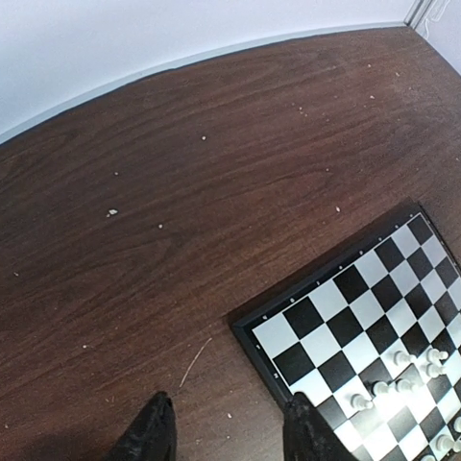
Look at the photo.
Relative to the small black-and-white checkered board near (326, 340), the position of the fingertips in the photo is lower.
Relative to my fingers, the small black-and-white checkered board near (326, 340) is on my right.
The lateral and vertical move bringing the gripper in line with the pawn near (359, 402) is 0.13 m right and 0.17 m down.
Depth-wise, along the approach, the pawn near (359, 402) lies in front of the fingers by 0.12 m.
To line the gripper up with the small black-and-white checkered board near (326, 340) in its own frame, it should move 0.09 m right and 0.12 m down.
